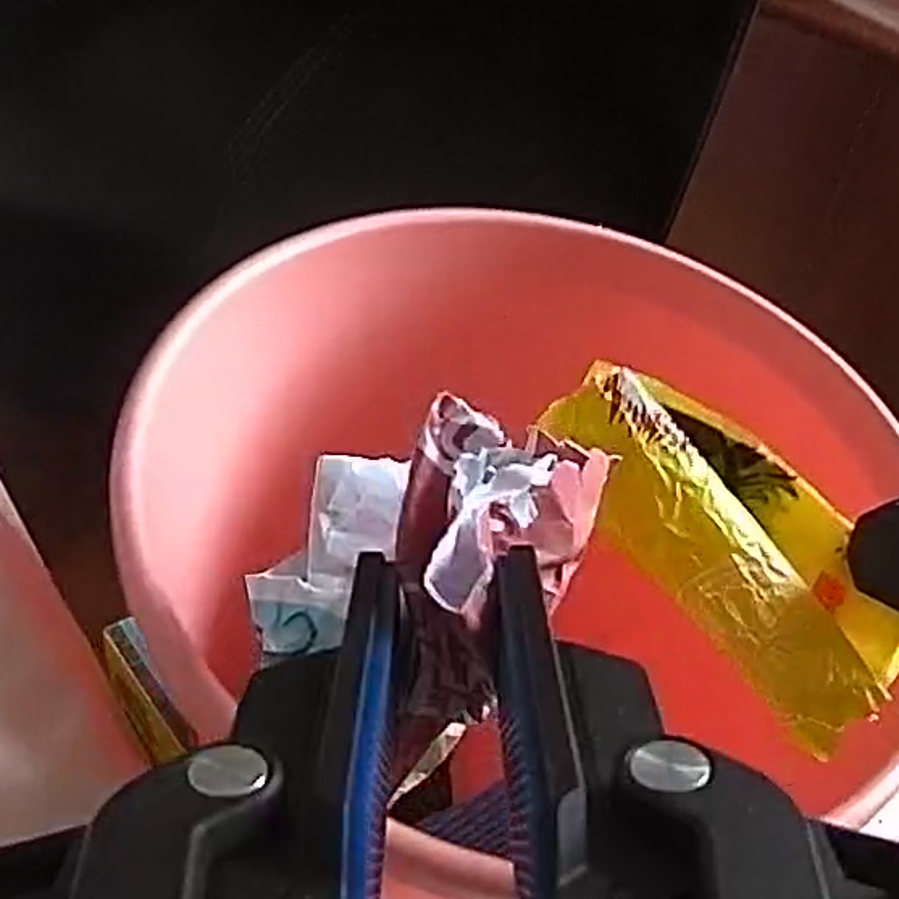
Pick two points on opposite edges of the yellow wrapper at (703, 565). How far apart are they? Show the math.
Real size ≈ 2.2 cm
Edge pixels: (669, 594), (757, 523)
Size in pixels = √((757 - 669)² + (594 - 523)²) = 113 px
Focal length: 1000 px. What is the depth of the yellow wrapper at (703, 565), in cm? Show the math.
Distance from the camera = focal length · real size / size in pixels = 1000 · 2.2 / 113 = 19.5 cm
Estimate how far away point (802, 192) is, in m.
0.511
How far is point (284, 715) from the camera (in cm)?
8.9
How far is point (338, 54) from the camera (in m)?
0.735
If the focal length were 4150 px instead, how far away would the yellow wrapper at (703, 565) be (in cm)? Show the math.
Distance from the camera = focal length · real size / size in pixels = 4150 · 2.2 / 113 = 80.8 cm
